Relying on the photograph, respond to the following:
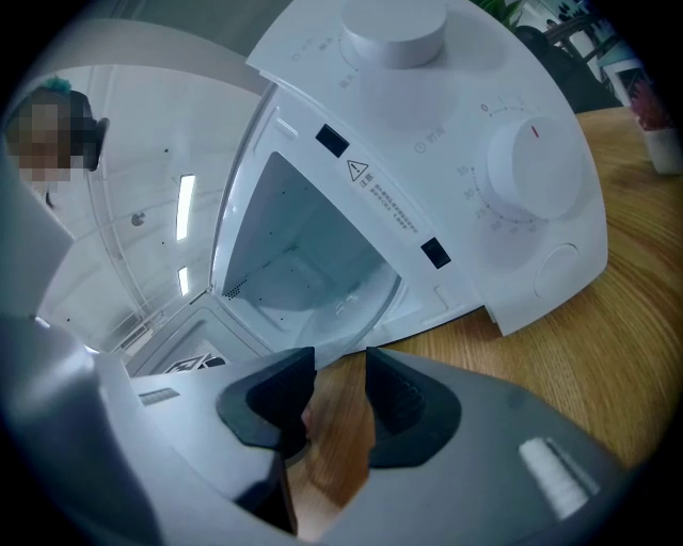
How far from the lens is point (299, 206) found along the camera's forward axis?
0.306 metres

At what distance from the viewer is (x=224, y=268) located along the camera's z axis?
0.205m

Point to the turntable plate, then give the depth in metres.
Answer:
(358, 303), 0.251 metres

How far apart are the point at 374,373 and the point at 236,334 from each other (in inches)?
10.84

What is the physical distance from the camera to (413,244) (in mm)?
104

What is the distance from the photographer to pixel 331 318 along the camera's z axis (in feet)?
0.937

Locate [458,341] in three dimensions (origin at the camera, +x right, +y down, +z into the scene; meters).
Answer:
(0.104, 0.062, 0.118)

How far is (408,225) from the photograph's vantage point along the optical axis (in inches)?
3.88

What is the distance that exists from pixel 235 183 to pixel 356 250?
32.2 cm

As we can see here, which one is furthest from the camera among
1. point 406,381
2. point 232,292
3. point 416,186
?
point 232,292

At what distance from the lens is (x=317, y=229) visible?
414 millimetres

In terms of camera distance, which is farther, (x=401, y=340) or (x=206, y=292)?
(x=206, y=292)

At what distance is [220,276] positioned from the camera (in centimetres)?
22.4

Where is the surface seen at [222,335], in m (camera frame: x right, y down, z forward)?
(-0.212, 0.115, 0.241)

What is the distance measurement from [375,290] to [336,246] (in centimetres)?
22.1

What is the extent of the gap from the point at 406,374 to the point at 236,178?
19.2cm

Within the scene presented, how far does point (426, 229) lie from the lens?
96mm

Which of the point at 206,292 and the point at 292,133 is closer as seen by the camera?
the point at 292,133
